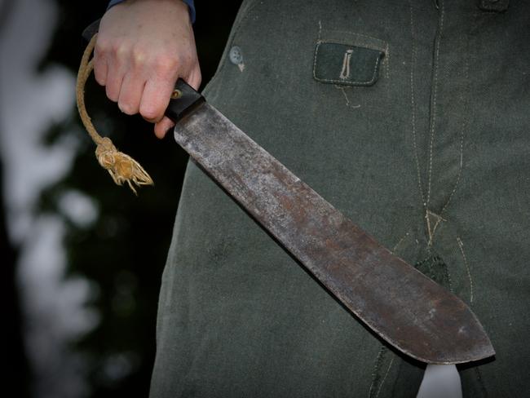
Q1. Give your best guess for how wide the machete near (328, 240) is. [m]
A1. 0.057 m

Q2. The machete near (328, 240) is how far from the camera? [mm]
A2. 826 mm

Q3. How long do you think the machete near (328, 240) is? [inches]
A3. 18.2 in

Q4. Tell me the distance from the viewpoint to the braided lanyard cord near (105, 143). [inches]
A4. 35.3 in

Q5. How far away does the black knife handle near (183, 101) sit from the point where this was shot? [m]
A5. 0.868 m

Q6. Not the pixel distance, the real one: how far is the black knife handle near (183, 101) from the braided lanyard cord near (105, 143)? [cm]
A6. 9.2 cm

